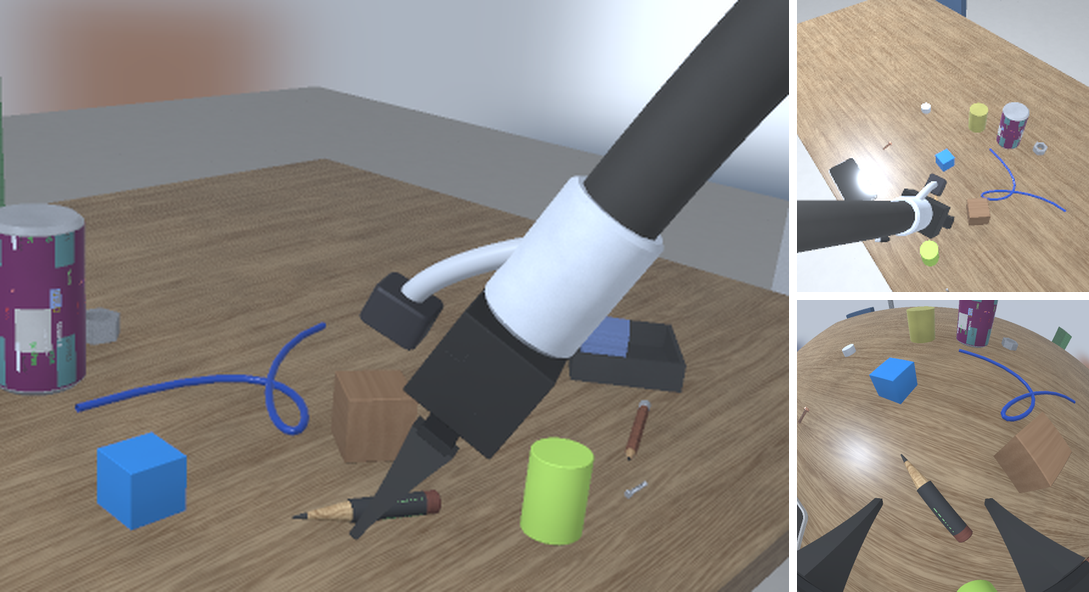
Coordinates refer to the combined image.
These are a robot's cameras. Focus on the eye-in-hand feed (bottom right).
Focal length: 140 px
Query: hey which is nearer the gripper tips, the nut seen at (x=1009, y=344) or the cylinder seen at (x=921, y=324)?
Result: the cylinder
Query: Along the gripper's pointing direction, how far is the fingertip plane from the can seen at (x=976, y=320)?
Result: roughly 82mm
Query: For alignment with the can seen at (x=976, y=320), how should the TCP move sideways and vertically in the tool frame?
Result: 69mm right, 241mm up
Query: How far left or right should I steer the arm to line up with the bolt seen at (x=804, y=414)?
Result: 214mm left
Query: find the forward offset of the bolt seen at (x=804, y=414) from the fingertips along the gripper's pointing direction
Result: roughly 65mm
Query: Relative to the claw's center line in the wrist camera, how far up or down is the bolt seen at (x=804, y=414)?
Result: 87mm up
